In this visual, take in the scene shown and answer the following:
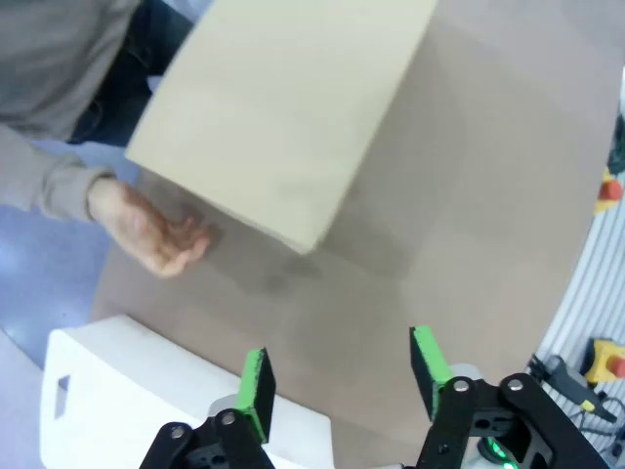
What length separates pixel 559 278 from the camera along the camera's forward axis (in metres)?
0.409

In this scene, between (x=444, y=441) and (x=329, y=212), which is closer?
(x=444, y=441)

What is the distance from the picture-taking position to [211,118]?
0.309 m

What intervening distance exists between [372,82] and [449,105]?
6.57 inches

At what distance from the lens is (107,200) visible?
333 millimetres

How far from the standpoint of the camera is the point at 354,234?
1.395ft

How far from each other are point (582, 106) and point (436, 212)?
0.302m

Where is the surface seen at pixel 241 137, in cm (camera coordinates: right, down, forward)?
(-6.4, -9.3, 30.7)

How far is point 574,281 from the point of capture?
1.753 feet

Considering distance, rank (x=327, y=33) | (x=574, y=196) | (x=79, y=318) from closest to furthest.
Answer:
(x=327, y=33), (x=574, y=196), (x=79, y=318)

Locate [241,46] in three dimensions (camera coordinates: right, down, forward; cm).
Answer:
(-6.9, -18.8, 30.6)

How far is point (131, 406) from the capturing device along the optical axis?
0.416 m

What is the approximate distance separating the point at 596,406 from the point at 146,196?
0.895 metres

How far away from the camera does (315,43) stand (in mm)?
302

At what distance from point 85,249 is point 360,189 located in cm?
157.5

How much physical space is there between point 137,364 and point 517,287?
475 millimetres

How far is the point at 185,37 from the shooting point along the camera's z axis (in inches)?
25.04

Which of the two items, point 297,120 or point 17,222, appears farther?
point 17,222

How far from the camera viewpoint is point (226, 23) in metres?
0.306

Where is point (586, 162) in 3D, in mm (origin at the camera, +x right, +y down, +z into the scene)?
(397, -112, 399)

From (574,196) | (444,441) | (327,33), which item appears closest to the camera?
(444,441)

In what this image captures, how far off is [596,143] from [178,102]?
1.838 ft
